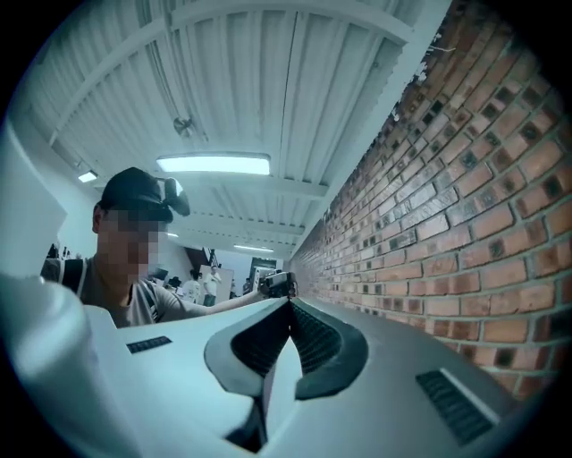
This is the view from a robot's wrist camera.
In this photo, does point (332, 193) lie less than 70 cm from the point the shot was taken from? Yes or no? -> no
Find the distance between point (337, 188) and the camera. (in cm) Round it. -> 120 cm
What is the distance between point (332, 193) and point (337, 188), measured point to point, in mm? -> 140 mm
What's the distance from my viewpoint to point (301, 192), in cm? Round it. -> 169 cm
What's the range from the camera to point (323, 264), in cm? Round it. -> 131 cm
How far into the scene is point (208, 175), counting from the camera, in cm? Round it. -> 163 cm
